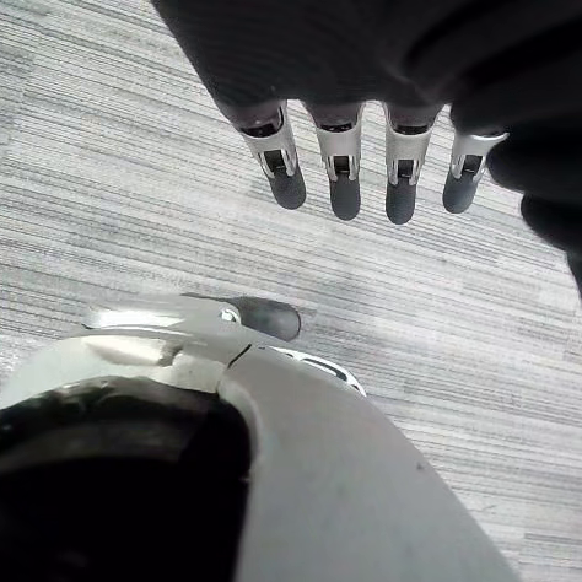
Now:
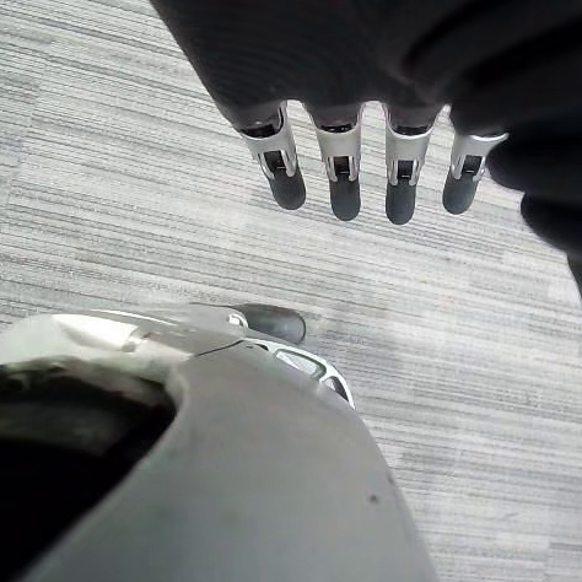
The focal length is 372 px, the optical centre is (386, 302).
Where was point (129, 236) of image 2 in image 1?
[124, 222]
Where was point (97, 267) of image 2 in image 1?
[90, 252]
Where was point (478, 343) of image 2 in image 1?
[468, 343]
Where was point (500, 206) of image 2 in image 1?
[497, 211]
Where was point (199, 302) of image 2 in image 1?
[194, 293]
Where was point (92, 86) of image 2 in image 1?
[89, 63]
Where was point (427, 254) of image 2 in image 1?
[424, 255]
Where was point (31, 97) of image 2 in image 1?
[24, 71]
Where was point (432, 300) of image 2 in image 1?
[427, 300]
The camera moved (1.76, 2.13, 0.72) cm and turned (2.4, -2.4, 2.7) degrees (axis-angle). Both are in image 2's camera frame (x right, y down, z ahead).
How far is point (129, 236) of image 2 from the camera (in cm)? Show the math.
Match in image 1: (124, 222)
Lens distortion: small
Without the rotation = (124, 222) rotated by (-2.4, 2.4, -2.7) degrees = (145, 252)
Disparity in x = 145 − 129 = 16 px
Pixels from centre = 145 − 386 = -241 px
Depth = (focal length × move right − pixels from centre × move ahead) ÷ disparity = (372 × 1.76 − (-241) × 0.72) ÷ 16 = (654.72 − (-173.52)) ÷ 16 = 828.24 ÷ 16 = 51.8 cm
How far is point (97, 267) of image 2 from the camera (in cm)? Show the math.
Match in image 1: (90, 252)
Lens distortion: small
Without the rotation = (90, 252) rotated by (-2.4, 2.4, -2.7) degrees = (114, 282)
Disparity in x = 114 − 97 = 17 px
Pixels from centre = 114 − 386 = -272 px
Depth = (focal length × move right − pixels from centre × move ahead) ÷ disparity = (372 × 1.76 − (-272) × 0.72) ÷ 17 = (654.72 − (-195.84)) ÷ 17 = 850.56 ÷ 17 = 50.0 cm
